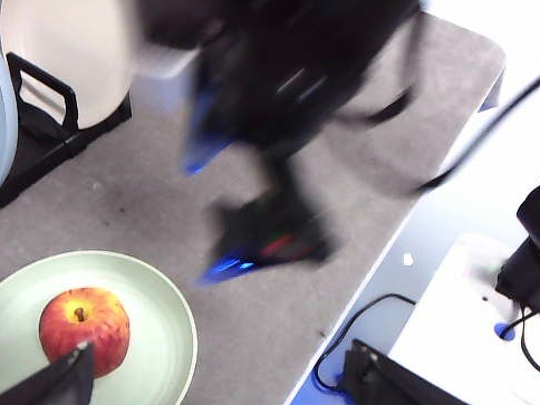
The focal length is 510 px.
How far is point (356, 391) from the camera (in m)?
0.12
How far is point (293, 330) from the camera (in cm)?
48.5
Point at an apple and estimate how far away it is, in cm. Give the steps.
Position in the image: (85, 314)
Endpoints: (42, 313), (128, 343)
Apparent size = sqrt((128 - 42)^2 + (343 - 313)^2) = 91 px
Physical size ≈ 7.4 cm
Depth = focal length * physical size / apparent size = 510 * 7.4 / 91 = 41.5 cm
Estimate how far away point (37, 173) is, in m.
0.57
